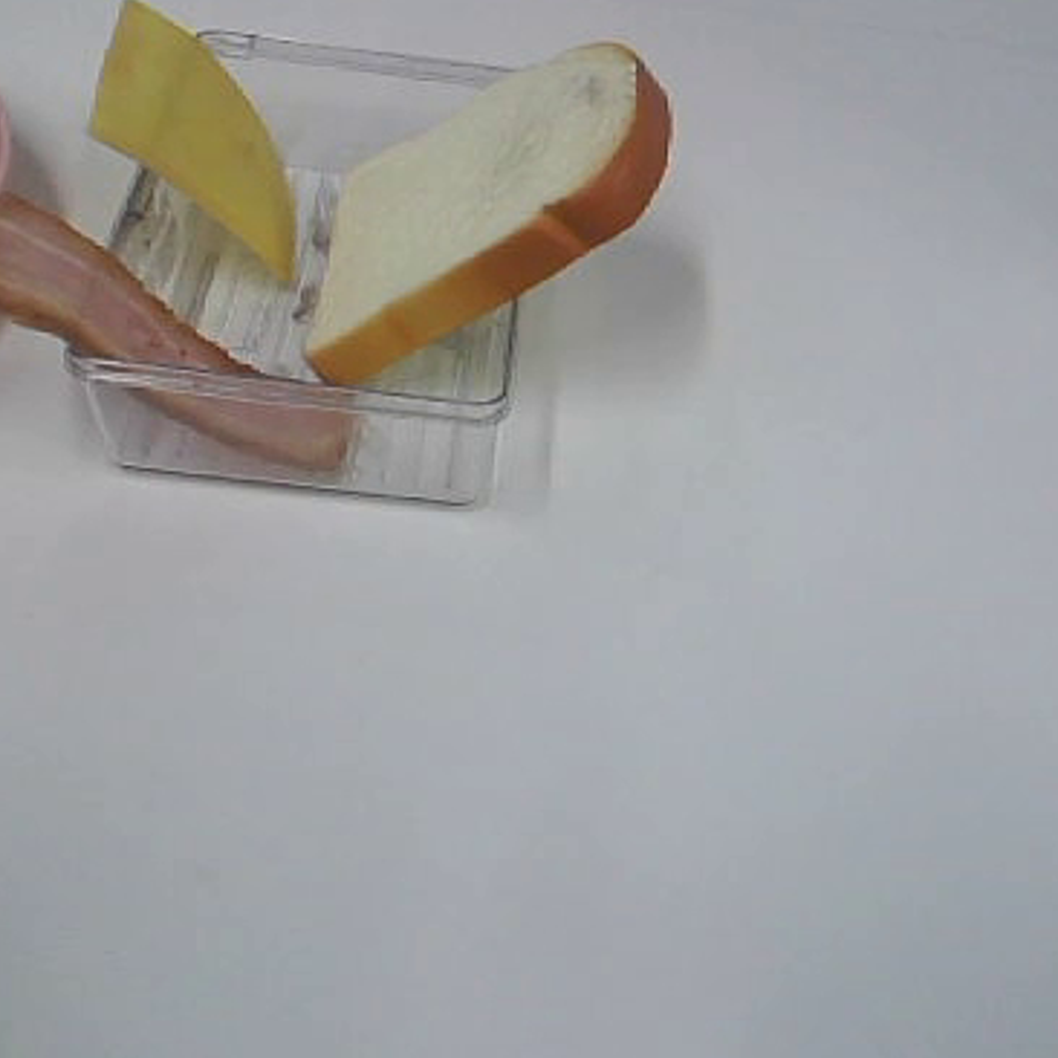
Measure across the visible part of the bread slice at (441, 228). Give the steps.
True span ≈ 13.3 cm
Edge pixels: (312, 308), (665, 93)
Span in the image = √((665 - 312)² + (308 - 93)²) = 413 px
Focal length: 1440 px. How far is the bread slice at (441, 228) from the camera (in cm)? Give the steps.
Distance = focal length × true span / span in the image = 1440 × 13.3 / 413 = 46.4 cm
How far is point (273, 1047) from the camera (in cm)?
34.5
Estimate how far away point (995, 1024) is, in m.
0.363
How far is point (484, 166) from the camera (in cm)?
46.5
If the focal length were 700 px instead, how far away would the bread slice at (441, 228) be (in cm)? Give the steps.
Distance = focal length × true span / span in the image = 700 × 13.3 / 413 = 22.5 cm
